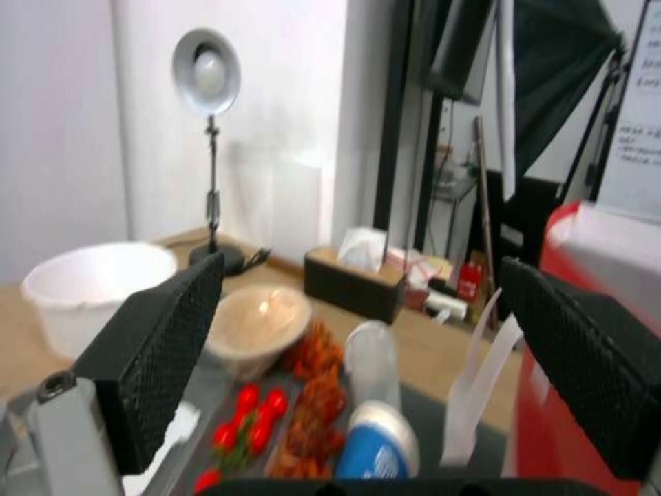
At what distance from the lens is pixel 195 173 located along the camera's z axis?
3.636ft

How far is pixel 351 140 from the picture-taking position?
2.877ft

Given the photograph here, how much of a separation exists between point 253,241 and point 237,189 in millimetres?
130

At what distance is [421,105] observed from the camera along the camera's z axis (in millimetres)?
1202

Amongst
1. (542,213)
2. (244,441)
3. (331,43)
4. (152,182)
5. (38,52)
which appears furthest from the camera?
(542,213)

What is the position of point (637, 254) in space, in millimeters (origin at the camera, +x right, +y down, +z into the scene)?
(272, 3, 295)

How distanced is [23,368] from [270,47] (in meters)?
0.72

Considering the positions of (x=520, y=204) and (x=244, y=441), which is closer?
(x=244, y=441)

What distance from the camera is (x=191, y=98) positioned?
641 millimetres

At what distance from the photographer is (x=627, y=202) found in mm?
1962

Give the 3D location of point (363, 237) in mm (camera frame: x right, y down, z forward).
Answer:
(74, -22, 788)

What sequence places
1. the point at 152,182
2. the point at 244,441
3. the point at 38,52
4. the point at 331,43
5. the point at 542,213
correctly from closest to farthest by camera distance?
the point at 244,441 → the point at 331,43 → the point at 38,52 → the point at 152,182 → the point at 542,213

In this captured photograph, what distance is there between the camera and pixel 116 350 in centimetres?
7.2

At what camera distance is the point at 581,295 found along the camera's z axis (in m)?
0.09

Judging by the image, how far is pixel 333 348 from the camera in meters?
0.61

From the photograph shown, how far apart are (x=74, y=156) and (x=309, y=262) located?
0.94 meters

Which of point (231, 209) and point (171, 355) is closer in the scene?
point (171, 355)

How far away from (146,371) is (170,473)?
1.310 feet

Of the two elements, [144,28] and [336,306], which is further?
[144,28]

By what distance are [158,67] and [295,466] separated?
3.614 feet

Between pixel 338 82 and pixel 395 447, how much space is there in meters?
0.63

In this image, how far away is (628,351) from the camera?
0.243ft

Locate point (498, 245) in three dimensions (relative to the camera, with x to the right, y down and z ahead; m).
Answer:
(1.268, -0.023, 2.533)
